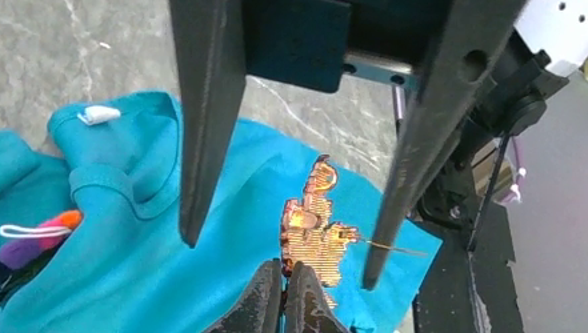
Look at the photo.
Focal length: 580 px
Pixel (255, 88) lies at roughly 52 centimetres from the camera.
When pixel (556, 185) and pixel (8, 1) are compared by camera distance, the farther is pixel (556, 185).
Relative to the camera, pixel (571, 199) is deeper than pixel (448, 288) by 17 centimetres.
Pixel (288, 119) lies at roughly 52 centimetres from the camera.
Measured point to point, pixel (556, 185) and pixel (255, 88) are 38 centimetres apart.
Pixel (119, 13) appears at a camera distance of 50 centimetres.
